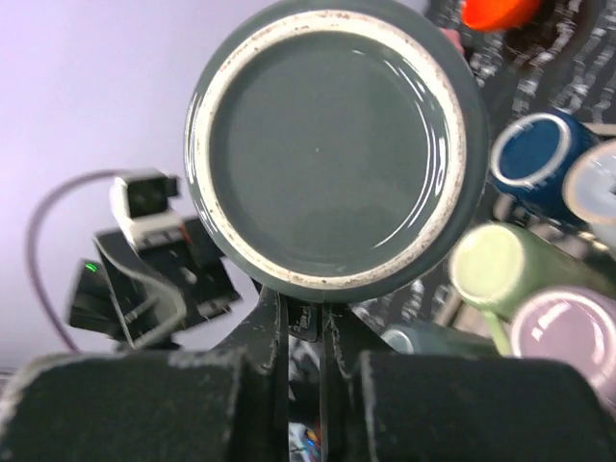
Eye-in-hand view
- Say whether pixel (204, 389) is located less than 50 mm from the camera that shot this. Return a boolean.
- true
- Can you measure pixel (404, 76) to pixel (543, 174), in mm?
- Somewhere around 291 mm.
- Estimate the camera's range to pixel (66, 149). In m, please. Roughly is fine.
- Around 0.62 m.
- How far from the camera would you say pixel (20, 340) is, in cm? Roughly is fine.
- The camera is 69 cm from pixel (20, 340).
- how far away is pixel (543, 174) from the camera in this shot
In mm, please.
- Its depth is about 321 mm.
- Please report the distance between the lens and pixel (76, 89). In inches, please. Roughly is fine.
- 24 in or so.
